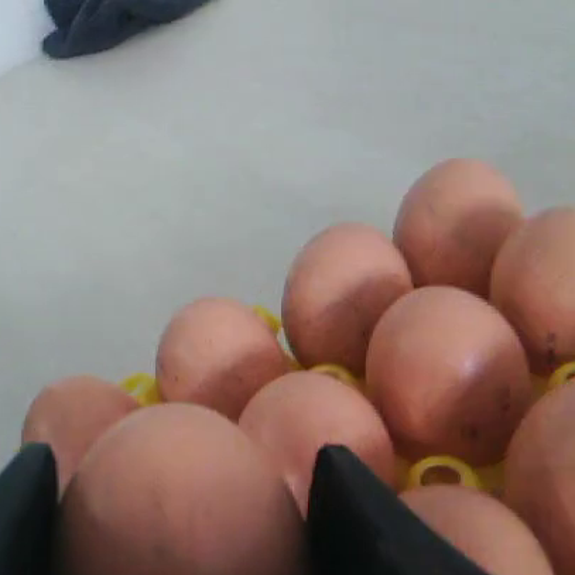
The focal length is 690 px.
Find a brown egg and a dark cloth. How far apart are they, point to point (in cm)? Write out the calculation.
Brown egg: at (182, 561), depth ≈ 9.5 cm
Dark cloth: at (91, 27), depth ≈ 75.3 cm
Difference across the image ≈ 35.3 cm
Depth difference = 75.3 - 9.5 = 65.8 cm
Distance = √(difference across the image² + depth difference²) = √(35.3² + 65.8²) = 74.7 cm
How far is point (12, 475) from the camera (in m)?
0.101
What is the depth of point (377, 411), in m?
0.180
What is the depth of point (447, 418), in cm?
16.8
